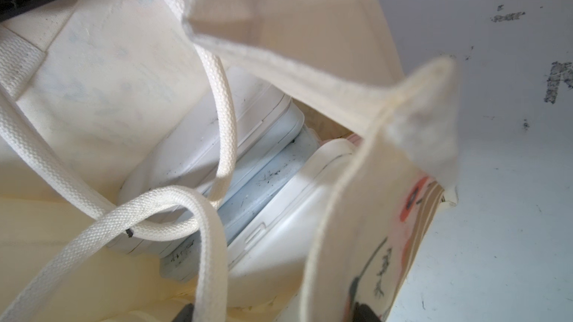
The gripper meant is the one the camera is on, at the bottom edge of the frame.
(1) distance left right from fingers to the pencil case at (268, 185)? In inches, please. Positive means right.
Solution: -0.3
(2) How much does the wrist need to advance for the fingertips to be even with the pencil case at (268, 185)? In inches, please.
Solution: 4.7
